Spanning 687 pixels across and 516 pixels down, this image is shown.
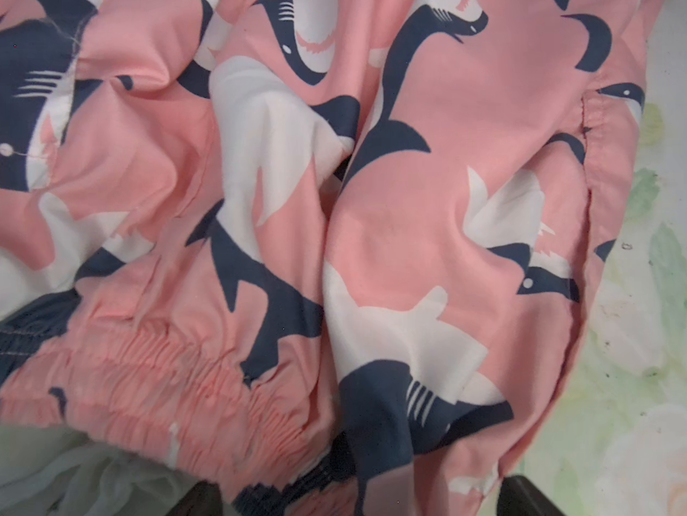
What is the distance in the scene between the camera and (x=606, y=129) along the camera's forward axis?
0.173m

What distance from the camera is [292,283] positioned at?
126 mm

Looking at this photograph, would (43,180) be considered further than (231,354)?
Yes

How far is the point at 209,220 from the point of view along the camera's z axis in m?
0.139

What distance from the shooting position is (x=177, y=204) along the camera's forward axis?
15.4 centimetres

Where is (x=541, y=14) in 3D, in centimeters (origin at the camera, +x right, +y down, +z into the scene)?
(9.3, -10.7, 16.6)

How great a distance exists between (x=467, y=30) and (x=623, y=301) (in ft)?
0.450

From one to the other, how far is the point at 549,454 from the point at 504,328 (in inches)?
2.01

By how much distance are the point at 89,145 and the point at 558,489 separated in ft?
0.729

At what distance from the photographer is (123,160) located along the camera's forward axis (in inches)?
5.84

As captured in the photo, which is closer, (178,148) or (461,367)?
(461,367)

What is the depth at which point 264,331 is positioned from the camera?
12.4 cm

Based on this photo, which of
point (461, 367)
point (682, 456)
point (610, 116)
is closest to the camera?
point (461, 367)

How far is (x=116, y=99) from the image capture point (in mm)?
151

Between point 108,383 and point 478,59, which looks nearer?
point 108,383

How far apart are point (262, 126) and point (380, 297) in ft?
0.227

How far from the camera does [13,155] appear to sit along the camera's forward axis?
0.486 feet

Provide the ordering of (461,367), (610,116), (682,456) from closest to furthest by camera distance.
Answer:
(461,367)
(682,456)
(610,116)

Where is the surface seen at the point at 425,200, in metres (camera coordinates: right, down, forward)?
(0.028, -0.018, 0.122)

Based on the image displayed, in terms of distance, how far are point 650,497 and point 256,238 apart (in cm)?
18.3

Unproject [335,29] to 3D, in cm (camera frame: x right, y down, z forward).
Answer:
(-0.3, -9.6, 16.6)

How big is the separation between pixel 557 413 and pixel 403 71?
145 mm

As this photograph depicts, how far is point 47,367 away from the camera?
0.123 meters
